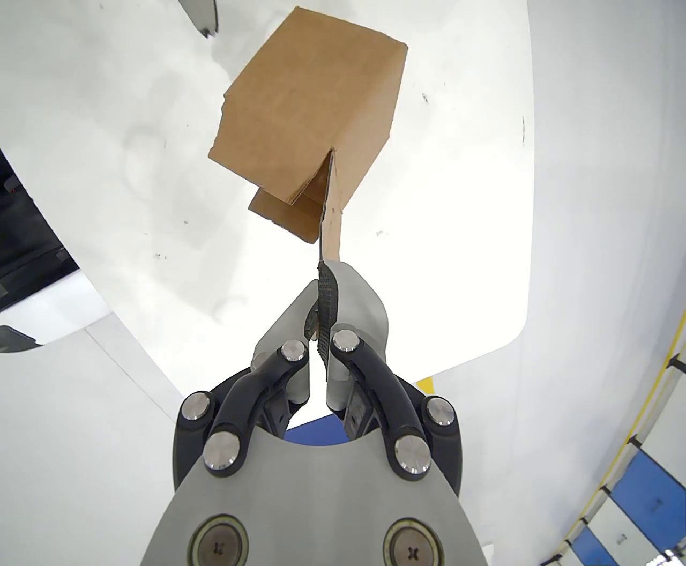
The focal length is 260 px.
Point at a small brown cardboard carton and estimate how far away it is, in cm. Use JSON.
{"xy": [308, 112], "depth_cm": 13.5}
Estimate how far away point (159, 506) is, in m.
1.574
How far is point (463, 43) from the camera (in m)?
0.268
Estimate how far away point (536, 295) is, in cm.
134.5
